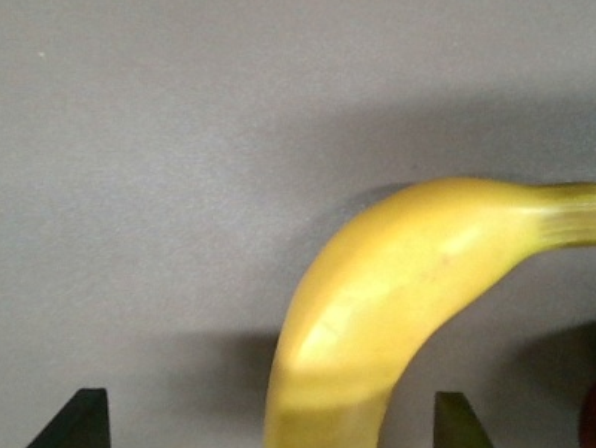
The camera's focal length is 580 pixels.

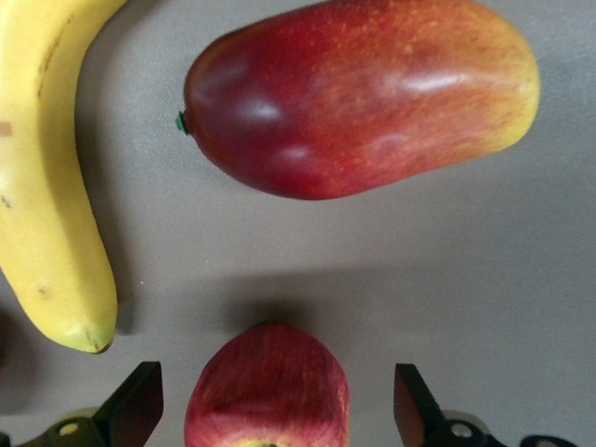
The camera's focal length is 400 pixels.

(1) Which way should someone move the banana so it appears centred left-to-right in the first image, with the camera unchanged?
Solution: left
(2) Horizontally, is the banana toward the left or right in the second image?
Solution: left
